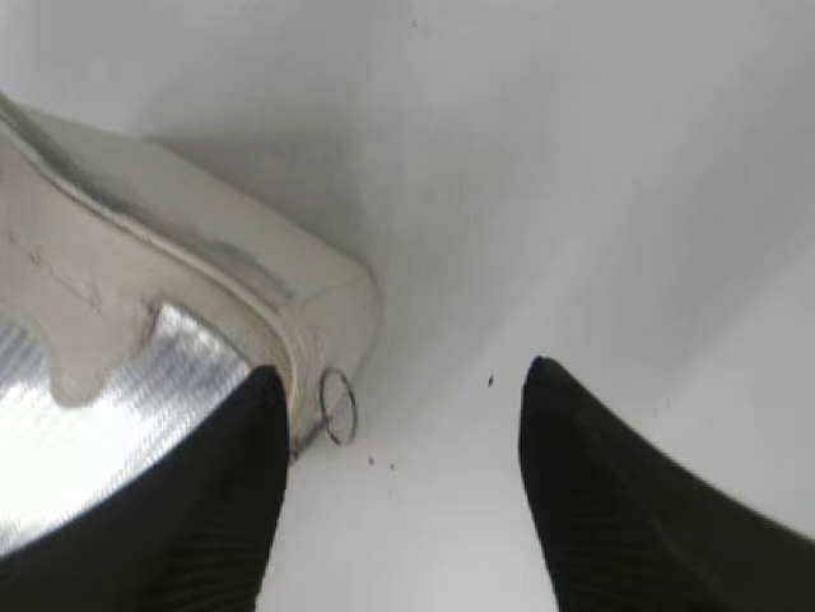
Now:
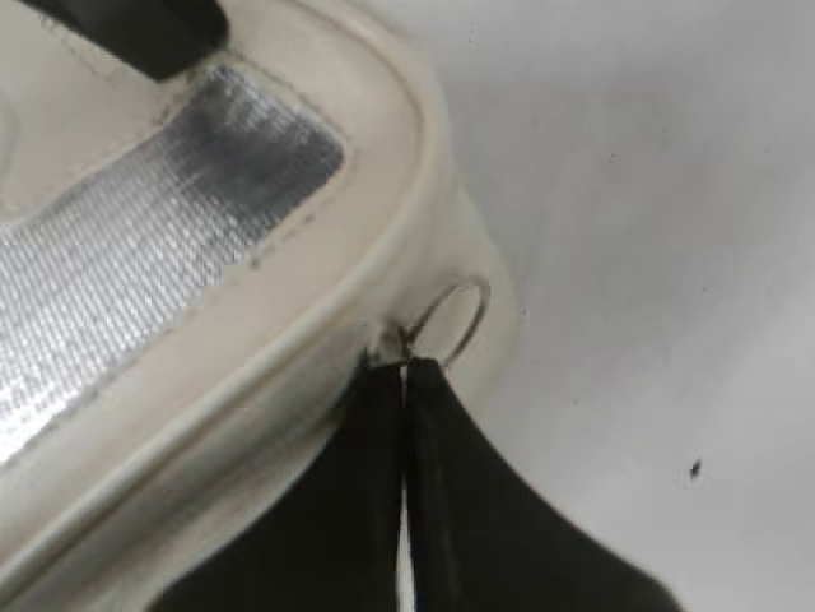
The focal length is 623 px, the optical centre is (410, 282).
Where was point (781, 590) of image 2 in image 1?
hidden
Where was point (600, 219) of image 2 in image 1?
[454, 267]
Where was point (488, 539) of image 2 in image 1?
on the gripper
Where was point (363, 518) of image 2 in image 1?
on the gripper
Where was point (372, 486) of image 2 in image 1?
on the gripper
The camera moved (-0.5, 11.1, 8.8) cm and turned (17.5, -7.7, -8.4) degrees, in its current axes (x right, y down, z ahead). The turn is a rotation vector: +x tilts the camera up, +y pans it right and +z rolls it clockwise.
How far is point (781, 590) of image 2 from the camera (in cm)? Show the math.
In image 1: hidden, so can't triangulate
Depth by eye ≈ 16.5 cm
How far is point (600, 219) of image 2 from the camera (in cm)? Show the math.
In image 1: (454, 267)
Lens distortion: small
Corrected for the turn = (454, 267) rotated by (-17.5, 7.7, 8.4) degrees = (531, 477)
Parallax in y = 477 − 219 = 258 px
Pixels from centre = 477 − 282 = 195 px
Depth = (focal length × move down − pixels from centre × move ahead) / parallax = (623 × 11.1 − 195 × 8.8) / 258 = (6915.3 − 1716) / 258 = 5199.3 / 258 = 20.2 cm
